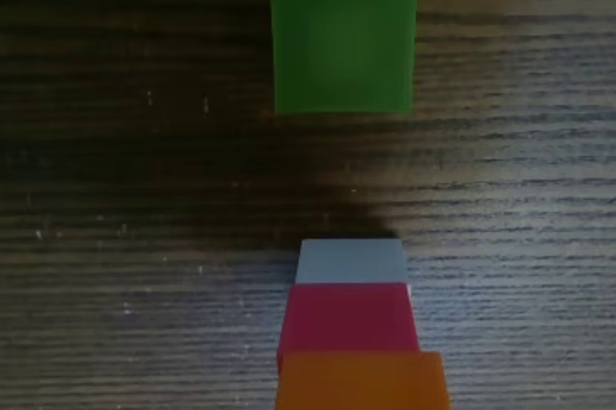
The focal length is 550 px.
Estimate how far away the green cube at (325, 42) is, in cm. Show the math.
Physical size ≈ 2.5 cm
Edges: (274, 42), (414, 42)
Size in the image = 414 - 274 = 140 px
Distance = focal length * physical size / size in the image = 550 * 2.5 / 140 = 9.8 cm
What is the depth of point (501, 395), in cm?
16.7
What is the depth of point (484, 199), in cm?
13.9
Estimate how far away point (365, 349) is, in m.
0.10
